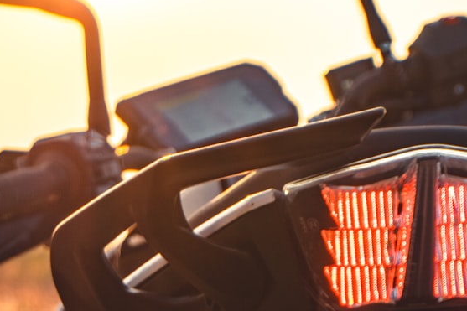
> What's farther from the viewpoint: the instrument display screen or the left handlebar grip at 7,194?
instrument display screen
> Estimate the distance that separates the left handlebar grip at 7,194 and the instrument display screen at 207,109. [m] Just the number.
0.3
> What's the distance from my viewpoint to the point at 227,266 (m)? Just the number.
1.0
